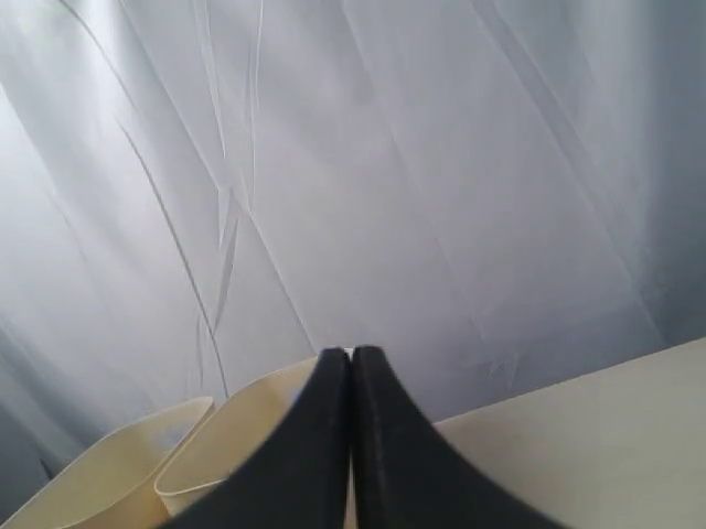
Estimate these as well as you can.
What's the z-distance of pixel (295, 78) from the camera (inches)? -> 29.5in.
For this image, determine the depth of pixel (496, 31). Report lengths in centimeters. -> 69.3cm.
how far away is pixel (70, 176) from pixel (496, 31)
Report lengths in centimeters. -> 66.6cm.
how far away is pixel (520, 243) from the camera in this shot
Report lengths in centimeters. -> 76.9cm.
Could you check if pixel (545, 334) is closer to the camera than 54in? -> Yes.
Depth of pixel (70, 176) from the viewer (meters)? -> 0.856m.
